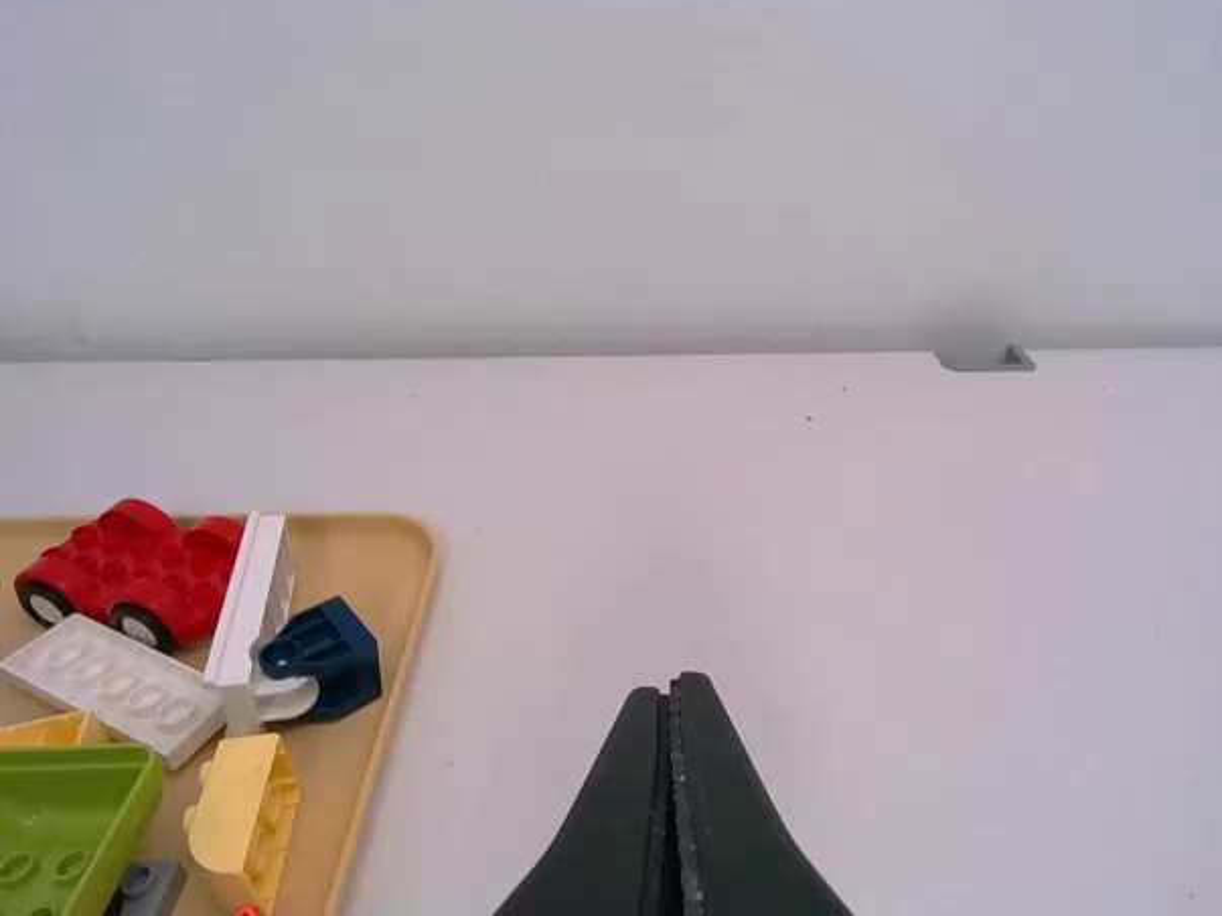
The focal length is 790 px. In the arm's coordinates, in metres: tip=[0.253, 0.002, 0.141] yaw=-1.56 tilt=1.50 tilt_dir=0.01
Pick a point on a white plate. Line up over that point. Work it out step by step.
White plate: pixel (112, 677)
Where the gripper would land: below the image
Gap right in the image ~ -0.215 m
Gap up in the image ~ 0.151 m
Image right, in the arm's axes = (cos(yaw), sin(yaw)) = (cos(-1.56), sin(-1.56)) = (0.011, -1.000)
Image up, in the arm's axes = (-sin(yaw), cos(yaw)) = (1.000, 0.011)
Move = gap right * image right + gap up * image up = -0.215 * (0.011, -1.000) + 0.151 * (1.000, 0.011) = (0.149, 0.217) m
Goal = tip + move = (0.253, 0.002) + (0.149, 0.217) = (0.402, 0.219) m
Distance to move = sqrt(0.149**2 + 0.217**2) = 0.263 m
Lined up before the move (within 0.02 m)? 0.263 >= 0.02, so no
